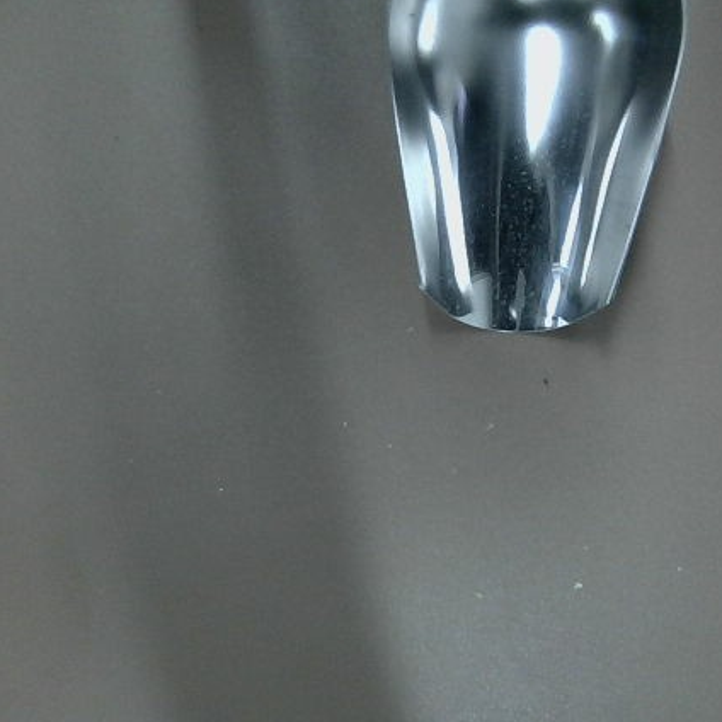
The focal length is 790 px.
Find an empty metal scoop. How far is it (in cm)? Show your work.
Position in the image: (532, 142)
Endpoints: (399, 159), (658, 159)
Apparent size = 658 - 399 = 259 px
True size: about 9.2 cm
Depth = focal length * true size / apparent size = 790 * 9.2 / 259 = 28.1 cm
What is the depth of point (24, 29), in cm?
29.4
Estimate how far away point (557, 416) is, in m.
0.301
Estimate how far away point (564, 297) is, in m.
0.287
